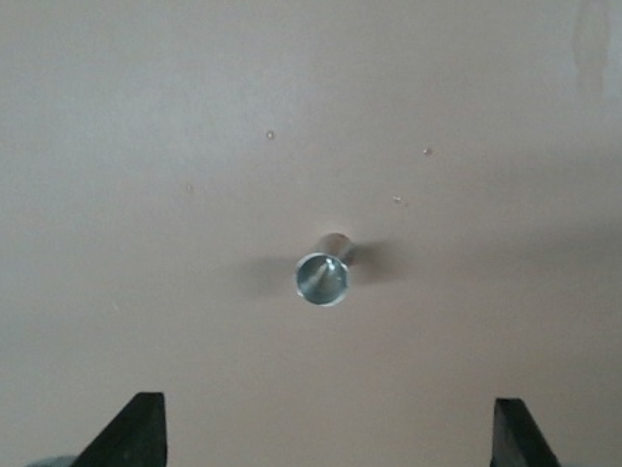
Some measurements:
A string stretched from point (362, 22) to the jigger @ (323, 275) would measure 10.3 inches.
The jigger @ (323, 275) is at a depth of 19.9 inches.
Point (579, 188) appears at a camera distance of 22.0 inches.
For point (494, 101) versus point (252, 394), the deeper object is point (252, 394).
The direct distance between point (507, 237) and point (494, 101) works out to 5.7 inches.
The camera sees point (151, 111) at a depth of 23.8 inches.
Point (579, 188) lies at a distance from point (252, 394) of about 16.8 inches.
